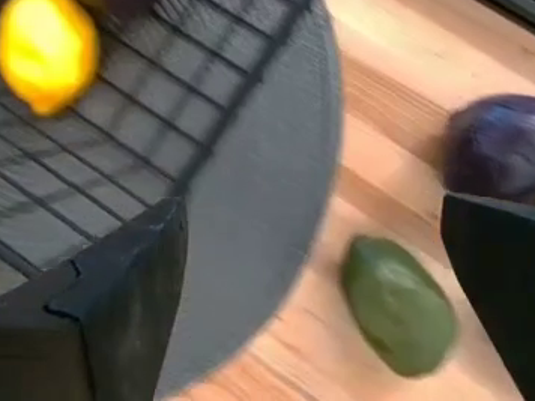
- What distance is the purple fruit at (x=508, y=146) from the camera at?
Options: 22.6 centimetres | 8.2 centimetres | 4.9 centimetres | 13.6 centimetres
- 22.6 centimetres
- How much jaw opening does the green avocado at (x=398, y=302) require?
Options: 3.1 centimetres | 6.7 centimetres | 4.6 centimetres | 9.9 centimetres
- 4.6 centimetres
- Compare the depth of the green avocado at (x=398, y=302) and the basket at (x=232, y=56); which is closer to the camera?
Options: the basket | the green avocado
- the green avocado
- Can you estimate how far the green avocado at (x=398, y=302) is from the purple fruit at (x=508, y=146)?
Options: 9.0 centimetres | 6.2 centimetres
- 9.0 centimetres
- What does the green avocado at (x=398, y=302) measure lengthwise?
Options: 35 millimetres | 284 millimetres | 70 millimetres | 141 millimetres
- 70 millimetres
